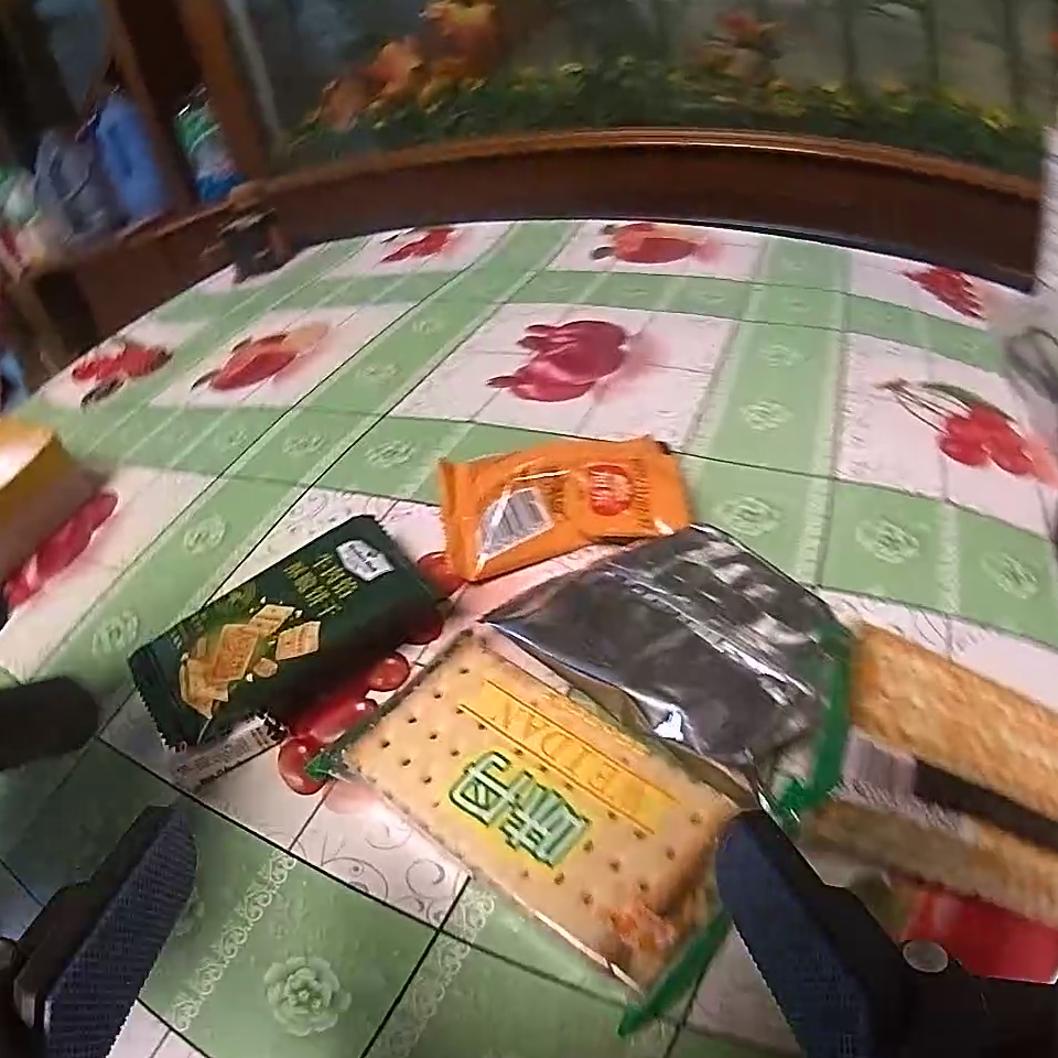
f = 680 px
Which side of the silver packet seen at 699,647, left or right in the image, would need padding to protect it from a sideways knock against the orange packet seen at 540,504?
Left
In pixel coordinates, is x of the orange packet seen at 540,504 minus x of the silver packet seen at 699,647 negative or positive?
Negative
